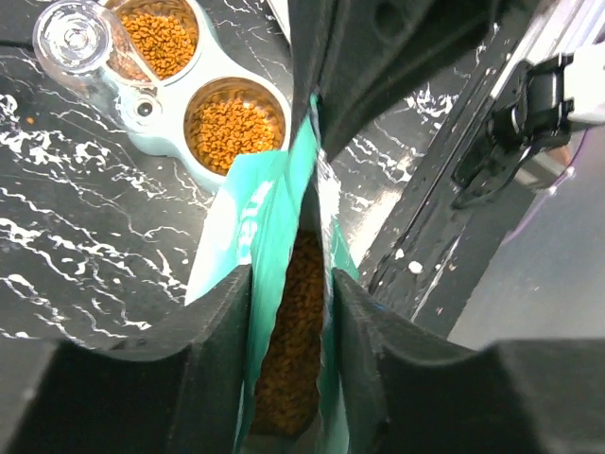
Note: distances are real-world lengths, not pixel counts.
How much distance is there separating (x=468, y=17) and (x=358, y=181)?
1.285 feet

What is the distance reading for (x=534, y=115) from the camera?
397mm

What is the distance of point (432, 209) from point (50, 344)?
1.697ft

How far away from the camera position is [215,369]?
7.9cm

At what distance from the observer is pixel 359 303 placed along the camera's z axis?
10.0 cm

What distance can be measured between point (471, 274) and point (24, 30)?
2.209 feet

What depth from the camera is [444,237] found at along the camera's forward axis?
50.3 centimetres

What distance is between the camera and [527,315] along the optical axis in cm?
50.6

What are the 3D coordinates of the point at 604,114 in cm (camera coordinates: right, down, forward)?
(29.9, -11.1, 35.4)

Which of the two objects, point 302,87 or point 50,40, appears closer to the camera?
point 302,87

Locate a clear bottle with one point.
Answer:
(80,38)

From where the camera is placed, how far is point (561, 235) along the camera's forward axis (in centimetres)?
51.2

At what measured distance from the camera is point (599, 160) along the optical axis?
519 millimetres

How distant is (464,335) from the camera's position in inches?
19.68

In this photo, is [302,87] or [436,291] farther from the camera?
[436,291]

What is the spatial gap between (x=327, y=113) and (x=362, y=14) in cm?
3.6

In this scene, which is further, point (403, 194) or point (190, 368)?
point (403, 194)

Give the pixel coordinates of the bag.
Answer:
[248, 213]

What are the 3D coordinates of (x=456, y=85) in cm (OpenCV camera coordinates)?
(22.2, -20.0, 50.9)
